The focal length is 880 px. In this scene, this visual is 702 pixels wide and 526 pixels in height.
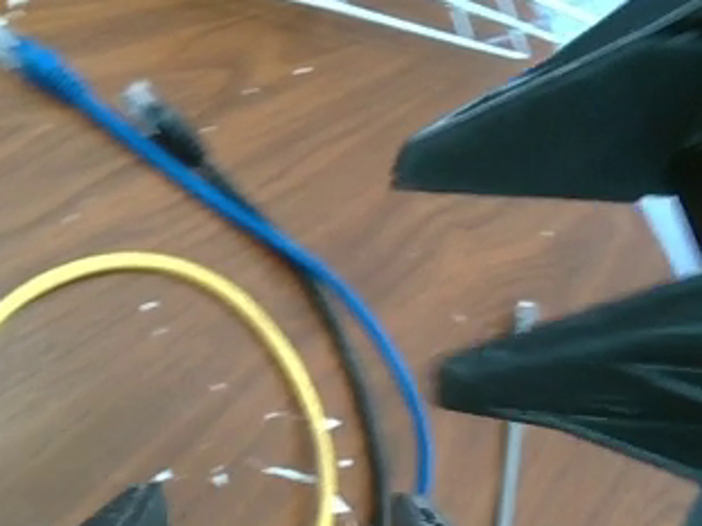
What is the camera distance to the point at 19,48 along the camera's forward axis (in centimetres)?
34.4

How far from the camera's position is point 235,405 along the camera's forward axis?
0.355m

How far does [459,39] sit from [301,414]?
0.955 feet

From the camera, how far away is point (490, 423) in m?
0.465

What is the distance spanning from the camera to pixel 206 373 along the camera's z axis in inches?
13.81

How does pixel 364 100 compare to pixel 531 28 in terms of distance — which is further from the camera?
pixel 531 28

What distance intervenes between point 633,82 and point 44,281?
0.694 ft

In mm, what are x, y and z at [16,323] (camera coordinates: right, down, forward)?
(-117, 21, 303)

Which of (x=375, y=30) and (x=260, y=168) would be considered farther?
(x=375, y=30)

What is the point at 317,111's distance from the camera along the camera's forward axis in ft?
1.516

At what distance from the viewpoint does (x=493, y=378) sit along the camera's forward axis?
0.567ft

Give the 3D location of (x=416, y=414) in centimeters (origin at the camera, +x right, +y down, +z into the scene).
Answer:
(3.1, 7.4, 42.2)

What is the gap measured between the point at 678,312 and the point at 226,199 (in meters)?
0.257

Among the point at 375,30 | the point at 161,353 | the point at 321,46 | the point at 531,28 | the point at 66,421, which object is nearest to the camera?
the point at 66,421

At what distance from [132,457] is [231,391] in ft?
0.183

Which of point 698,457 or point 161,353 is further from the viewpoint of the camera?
point 161,353

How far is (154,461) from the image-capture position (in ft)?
1.045

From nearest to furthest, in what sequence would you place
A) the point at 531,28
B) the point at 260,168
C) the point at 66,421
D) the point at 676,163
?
1. the point at 676,163
2. the point at 66,421
3. the point at 260,168
4. the point at 531,28

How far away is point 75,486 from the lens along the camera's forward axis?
0.963ft

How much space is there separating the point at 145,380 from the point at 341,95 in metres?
0.214

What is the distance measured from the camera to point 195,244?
0.372 meters

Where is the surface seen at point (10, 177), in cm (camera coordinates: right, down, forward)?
(-12.5, -3.1, 32.4)

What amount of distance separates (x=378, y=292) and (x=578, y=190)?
22.1cm
